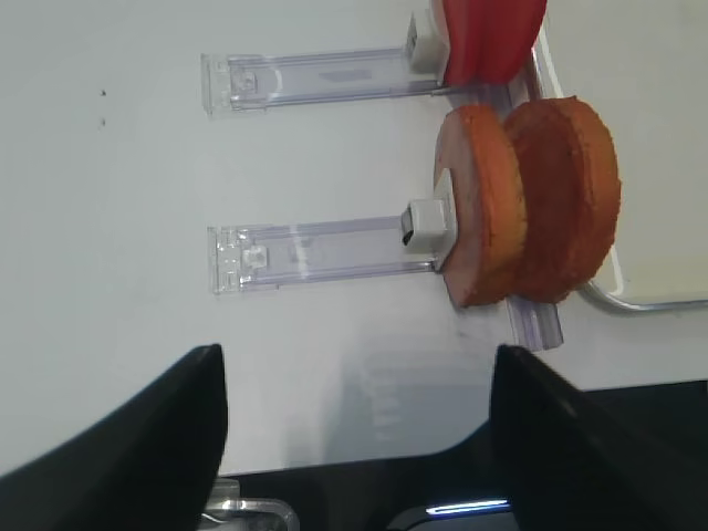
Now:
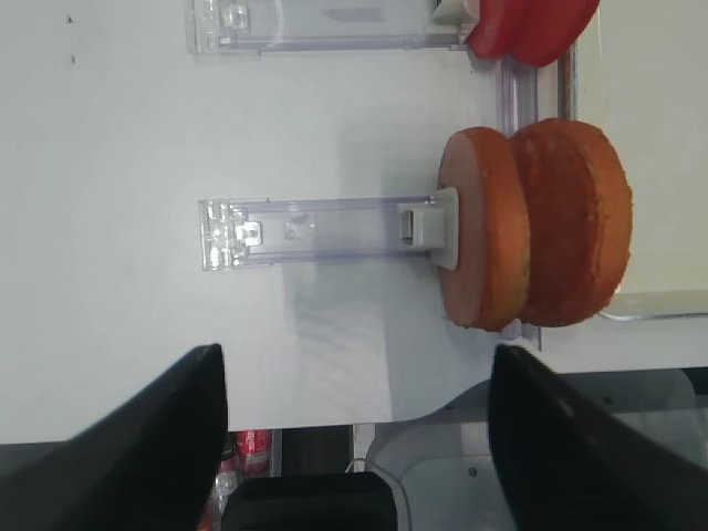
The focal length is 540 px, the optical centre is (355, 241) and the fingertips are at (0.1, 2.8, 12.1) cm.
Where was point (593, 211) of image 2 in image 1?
[576, 145]
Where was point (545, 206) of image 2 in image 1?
[534, 171]
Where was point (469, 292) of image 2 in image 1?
[468, 259]
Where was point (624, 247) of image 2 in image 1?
[613, 174]
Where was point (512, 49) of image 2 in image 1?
[481, 65]
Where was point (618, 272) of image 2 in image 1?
[614, 201]
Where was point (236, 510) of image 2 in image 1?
out of view
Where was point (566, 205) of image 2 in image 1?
[551, 156]
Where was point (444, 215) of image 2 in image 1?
[441, 204]
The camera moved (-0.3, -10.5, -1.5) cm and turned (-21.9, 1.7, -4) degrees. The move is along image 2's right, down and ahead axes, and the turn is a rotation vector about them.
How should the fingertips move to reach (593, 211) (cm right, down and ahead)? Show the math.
Same point in image 1: (576, 145)
Lens distortion: small
Corrected for the turn = (576, 145) rotated by (21.9, -1.7, 4) degrees = (604, -74)
Shift in y = -74 - 211 = -285 px
Pixels from centre = -74 - 241 = -315 px
Depth = (focal length * move down - pixels from centre * move ahead) / shift = (540 * (-10.5) - (-315) * (-1.5)) / (-285) = (-5670 - 472.5) / (-285) = -6142.5 / (-285) = 21.6 cm
Right of the camera = (x - centre x) * depth / focal length = (593 - 355) * 21.6 / 540 = 9.5 cm
Down from the camera = (y - centre y) * depth / focal length = (211 - 241) * 21.6 / 540 = -1.2 cm
From the fingertips = (right, down, depth) - fingertips = (9.5, -1.2, 21.6) - (0.1, 2.8, 12.1) = (9.4, -4.0, 9.5) cm
Is that point where the fingertips would close? no
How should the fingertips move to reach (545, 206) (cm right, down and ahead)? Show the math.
Same point in image 1: (534, 171)
Lens distortion: small
Corrected for the turn = (534, 171) rotated by (21.9, -1.7, 4) degrees = (551, -45)
Shift in y = -45 - 206 = -251 px
Pixels from centre = -45 - 241 = -286 px
Depth = (focal length * move down - pixels from centre * move ahead) / shift = (540 * (-10.5) - (-286) * (-1.5)) / (-251) = (-5670 - 429) / (-251) = -6099 / (-251) = 24.3 cm
Right of the camera = (x - centre x) * depth / focal length = (545 - 355) * 24.3 / 540 = 8.6 cm
Down from the camera = (y - centre y) * depth / focal length = (206 - 241) * 24.3 / 540 = -1.6 cm
From the fingertips = (right, down, depth) - fingertips = (8.6, -1.6, 24.3) - (0.1, 2.8, 12.1) = (8.5, -4.4, 12.2) cm
Is that point where the fingertips would close? no
